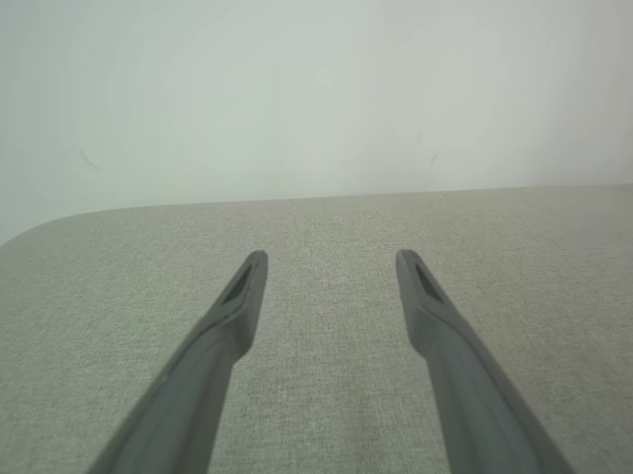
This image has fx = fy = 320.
measured depth of the surface at column 232, row 83 = 20.5 inches
distance to the surface at column 158, row 216 minus distance to the surface at column 124, row 246 = 2.4 inches
farther from camera (the surface at column 62, row 136 vs the surface at column 606, row 388) = the surface at column 62, row 136
depth margin the surface at column 540, row 78 over the surface at column 161, row 300 = 11.0 inches
direct distance the surface at column 161, row 300–the surface at column 158, row 216 = 6.8 inches
direct distance the surface at column 62, row 136–the surface at column 606, row 388 = 29.4 inches
